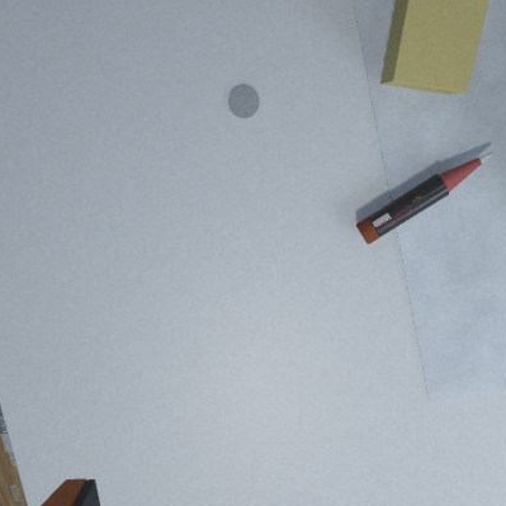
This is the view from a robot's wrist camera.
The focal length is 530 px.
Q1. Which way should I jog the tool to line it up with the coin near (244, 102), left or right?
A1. To bring the tool in line with the coin near (244, 102), nudge it left.

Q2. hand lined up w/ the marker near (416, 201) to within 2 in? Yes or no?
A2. no

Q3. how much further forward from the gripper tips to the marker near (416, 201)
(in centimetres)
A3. Moving straight along its axis, the tool tip reaches the level of the marker near (416, 201) after 28.5 cm.

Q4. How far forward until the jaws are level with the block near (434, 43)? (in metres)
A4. In the gripper's forward direction, the gap from the tips to the block near (434, 43) measures 0.261 m.

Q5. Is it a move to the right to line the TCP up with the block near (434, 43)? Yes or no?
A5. yes

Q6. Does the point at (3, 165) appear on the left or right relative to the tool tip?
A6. For alignment with the point at (3, 165), the direction of travel is left.

